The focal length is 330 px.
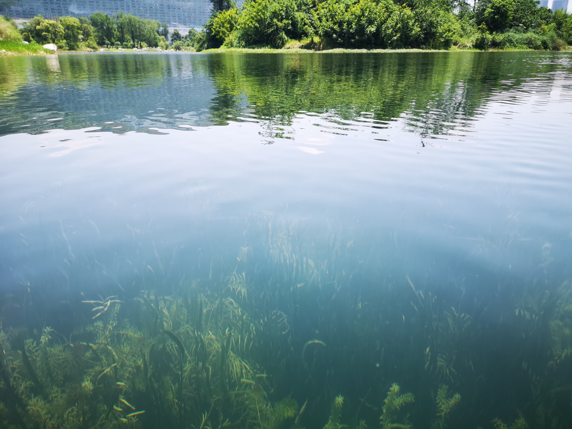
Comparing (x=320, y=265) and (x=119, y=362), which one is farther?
(x=320, y=265)

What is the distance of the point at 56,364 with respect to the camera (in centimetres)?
217

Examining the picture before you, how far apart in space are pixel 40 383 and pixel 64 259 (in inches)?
59.5

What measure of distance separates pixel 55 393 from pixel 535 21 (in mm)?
85755

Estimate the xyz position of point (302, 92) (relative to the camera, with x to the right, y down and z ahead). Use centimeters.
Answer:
(65, -491, 1312)

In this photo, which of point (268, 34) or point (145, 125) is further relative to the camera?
point (268, 34)

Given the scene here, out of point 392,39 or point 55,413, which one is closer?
point 55,413

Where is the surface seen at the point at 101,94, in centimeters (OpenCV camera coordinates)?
(-700, -453, 1234)

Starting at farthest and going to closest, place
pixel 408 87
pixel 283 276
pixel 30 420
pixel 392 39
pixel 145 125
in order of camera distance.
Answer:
pixel 392 39 → pixel 408 87 → pixel 145 125 → pixel 283 276 → pixel 30 420

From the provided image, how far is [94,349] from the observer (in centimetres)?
229

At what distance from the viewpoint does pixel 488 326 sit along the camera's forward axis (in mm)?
2479

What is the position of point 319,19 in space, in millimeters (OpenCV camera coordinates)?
(5831, -33961, 56750)

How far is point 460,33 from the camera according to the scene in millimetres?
57062

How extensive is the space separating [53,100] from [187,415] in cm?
1319

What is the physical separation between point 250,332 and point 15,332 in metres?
1.74

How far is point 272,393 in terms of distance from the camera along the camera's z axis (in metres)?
2.04

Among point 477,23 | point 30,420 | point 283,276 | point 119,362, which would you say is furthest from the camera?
point 477,23

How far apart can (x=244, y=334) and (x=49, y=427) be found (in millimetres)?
1218

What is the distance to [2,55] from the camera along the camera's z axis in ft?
141

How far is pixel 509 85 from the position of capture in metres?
14.9

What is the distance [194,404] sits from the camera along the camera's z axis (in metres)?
1.97

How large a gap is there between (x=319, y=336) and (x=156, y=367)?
114 centimetres

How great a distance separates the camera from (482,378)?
212 centimetres
